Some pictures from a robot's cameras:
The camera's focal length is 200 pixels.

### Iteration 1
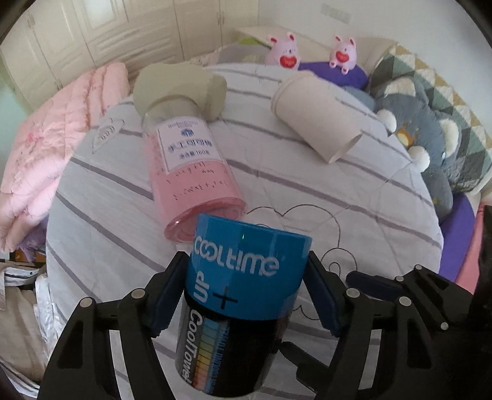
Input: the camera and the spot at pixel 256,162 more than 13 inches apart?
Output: no
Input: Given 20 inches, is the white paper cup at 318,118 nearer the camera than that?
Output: yes
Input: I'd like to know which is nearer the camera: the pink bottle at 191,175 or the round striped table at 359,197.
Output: pink bottle
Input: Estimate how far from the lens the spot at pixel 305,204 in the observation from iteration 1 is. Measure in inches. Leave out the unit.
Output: 7.1

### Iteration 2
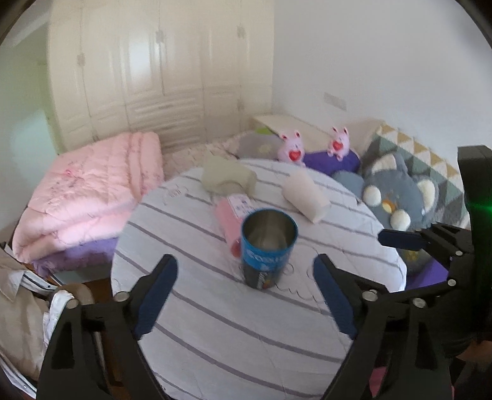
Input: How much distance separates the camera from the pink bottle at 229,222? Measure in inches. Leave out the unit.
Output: 11.7
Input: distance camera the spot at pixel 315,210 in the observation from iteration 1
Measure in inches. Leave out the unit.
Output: 7.0
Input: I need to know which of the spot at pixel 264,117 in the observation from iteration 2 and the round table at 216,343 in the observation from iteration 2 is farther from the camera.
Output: spot at pixel 264,117 in the observation from iteration 2
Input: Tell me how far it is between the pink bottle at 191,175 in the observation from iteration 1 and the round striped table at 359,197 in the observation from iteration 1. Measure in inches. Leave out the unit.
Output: 6.7
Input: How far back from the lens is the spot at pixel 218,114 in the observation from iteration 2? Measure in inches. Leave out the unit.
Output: 74.9
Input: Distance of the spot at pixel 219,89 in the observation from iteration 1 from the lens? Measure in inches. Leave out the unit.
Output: 7.9
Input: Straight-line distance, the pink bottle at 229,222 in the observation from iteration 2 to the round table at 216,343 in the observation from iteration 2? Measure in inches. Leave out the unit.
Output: 7.0
